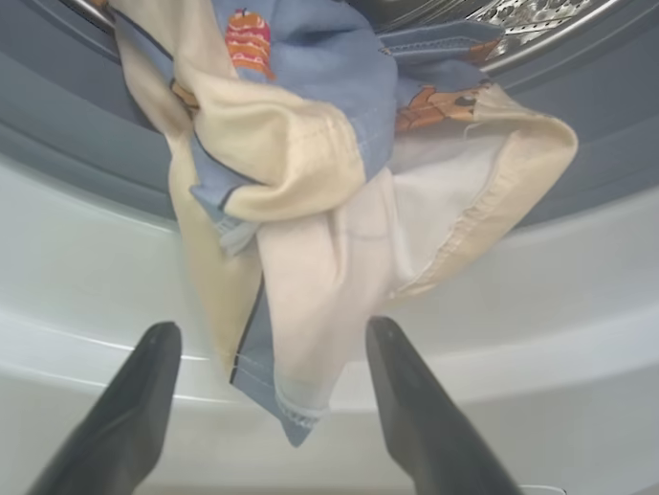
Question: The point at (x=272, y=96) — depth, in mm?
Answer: 120mm

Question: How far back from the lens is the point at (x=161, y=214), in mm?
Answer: 139mm

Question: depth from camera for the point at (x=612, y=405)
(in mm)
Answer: 227mm

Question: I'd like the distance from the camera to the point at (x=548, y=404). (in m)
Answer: 0.216m

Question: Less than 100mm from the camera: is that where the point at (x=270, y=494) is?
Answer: no

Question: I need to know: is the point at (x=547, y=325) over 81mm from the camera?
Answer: yes

